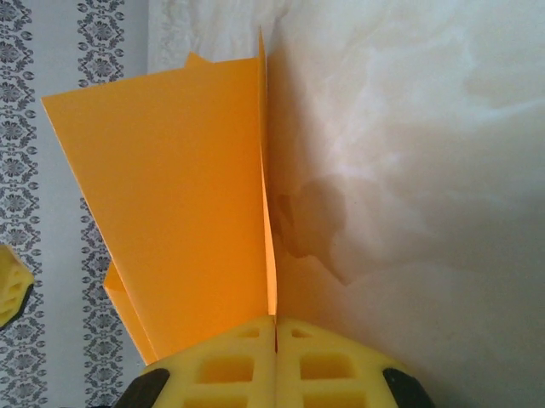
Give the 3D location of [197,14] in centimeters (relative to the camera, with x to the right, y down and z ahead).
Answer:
(-5.3, -13.6, 23.4)

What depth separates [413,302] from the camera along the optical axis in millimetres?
70

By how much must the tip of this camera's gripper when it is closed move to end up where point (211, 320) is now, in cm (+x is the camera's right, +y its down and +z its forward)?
(-2.0, 0.1, 1.5)

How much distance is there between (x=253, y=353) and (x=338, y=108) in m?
0.066

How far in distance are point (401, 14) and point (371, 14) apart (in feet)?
0.034

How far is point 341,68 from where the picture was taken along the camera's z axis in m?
0.091

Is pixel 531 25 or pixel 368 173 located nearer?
pixel 531 25

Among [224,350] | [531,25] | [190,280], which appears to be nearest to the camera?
[531,25]

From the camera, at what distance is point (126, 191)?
0.100 metres

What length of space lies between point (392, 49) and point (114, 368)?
0.789 m

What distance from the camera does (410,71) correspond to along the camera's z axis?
7.0cm

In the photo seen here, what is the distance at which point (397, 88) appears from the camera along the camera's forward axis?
0.073 metres

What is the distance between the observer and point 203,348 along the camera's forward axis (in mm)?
72

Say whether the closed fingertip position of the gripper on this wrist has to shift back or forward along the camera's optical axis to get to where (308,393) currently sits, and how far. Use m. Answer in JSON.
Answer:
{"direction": "back", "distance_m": 0.036}

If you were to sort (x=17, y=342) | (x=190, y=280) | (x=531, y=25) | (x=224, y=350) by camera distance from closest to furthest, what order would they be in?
1. (x=531, y=25)
2. (x=224, y=350)
3. (x=190, y=280)
4. (x=17, y=342)

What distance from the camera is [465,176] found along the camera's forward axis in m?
0.059

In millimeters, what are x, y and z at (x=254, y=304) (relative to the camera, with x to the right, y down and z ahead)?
(-6, 32, 110)

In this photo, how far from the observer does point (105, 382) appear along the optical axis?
0.675 meters

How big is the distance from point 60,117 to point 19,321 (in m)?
0.672

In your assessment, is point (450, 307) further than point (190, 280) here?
No

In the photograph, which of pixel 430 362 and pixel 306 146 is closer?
pixel 430 362

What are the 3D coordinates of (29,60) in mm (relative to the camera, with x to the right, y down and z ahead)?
(-389, -236, 530)

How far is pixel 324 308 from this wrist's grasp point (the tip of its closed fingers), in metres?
0.016

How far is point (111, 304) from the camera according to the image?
0.653 m

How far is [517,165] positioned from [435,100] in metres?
0.020

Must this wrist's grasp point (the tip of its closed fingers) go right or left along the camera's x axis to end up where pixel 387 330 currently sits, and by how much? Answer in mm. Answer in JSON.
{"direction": "right", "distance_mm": 26}

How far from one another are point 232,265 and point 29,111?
1.988 feet
